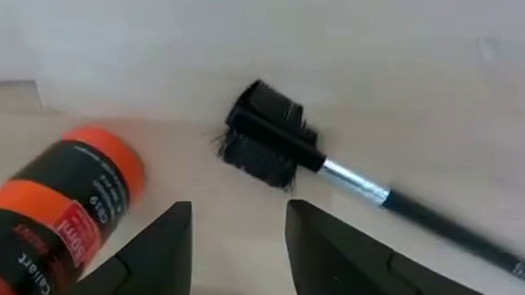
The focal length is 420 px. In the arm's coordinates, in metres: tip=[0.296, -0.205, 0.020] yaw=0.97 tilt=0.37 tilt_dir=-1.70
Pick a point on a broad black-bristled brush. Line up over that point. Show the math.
Broad black-bristled brush: pixel (268, 141)
Where the gripper would land: (266, 177)
Offset right in the image ≈ 0.000 m
Offset up in the image ≈ 0.013 m
Image right, in the arm's axes = (cos(yaw), sin(yaw)) = (cos(0.97), sin(0.97)) = (0.565, 0.825)
Image up, in the arm's axes = (-sin(yaw), cos(yaw)) = (-0.825, 0.565)
Move = offset right × image right + offset up × image up = 0.000 × (0.565, 0.825) + 0.013 × (-0.825, 0.565) = (-0.011, 0.007) m
Target = tip + move = (0.296, -0.205) + (-0.011, 0.007) = (0.285, -0.198) m
Length of the move = √((-0.011)² + 0.007²) = 0.013 m
Lined up before the move (within 0.02 m)? 0.013 < 0.02, so yes
